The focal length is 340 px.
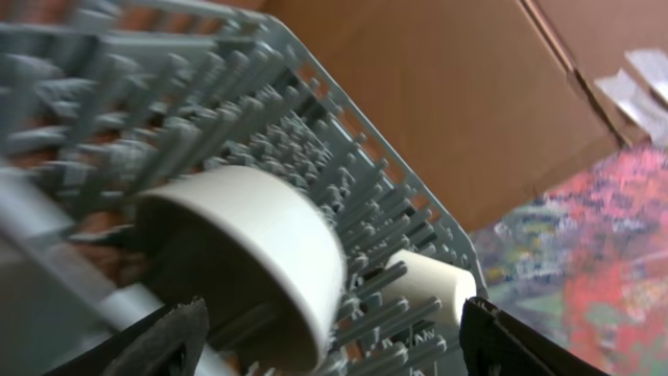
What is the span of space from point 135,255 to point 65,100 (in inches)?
5.11

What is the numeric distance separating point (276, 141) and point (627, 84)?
0.765 m

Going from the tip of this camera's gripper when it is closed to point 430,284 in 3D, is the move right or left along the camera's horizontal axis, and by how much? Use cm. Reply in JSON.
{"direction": "right", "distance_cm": 10.1}

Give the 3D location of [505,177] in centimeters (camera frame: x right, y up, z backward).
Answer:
(42.6, 3.0, -84.4)

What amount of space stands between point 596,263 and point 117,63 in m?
1.110

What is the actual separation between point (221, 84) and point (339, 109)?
20.3 cm

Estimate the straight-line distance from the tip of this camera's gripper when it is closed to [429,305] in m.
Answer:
0.275

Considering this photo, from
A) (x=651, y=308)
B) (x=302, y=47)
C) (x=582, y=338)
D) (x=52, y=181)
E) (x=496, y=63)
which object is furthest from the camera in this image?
(x=582, y=338)

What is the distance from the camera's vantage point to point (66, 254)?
111 millimetres

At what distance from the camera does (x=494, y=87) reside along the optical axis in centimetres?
76.8

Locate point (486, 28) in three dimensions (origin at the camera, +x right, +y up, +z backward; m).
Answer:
(0.328, 0.346, -0.727)

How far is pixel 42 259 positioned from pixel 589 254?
43.35 inches

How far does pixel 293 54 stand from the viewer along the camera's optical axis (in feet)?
1.761

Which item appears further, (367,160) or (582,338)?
(582,338)

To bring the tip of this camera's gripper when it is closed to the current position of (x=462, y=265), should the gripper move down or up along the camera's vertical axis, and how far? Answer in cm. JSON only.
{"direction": "down", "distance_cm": 9.1}

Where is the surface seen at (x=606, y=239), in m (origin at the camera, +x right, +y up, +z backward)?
(0.698, -0.130, -0.861)

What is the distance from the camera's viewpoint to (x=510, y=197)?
863 mm

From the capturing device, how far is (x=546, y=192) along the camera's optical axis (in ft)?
2.755

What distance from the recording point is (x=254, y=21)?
44.3 cm

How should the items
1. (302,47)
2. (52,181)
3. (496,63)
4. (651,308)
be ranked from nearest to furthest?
(52,181), (302,47), (496,63), (651,308)

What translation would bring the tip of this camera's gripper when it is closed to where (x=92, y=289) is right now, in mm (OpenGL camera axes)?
(-79, 0, -15)

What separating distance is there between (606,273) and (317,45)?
959 mm

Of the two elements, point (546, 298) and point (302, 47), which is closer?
point (302, 47)

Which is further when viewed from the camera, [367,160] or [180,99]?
[367,160]

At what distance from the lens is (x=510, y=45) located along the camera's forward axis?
729mm

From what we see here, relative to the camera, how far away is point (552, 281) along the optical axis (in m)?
0.937

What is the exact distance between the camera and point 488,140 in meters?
0.816
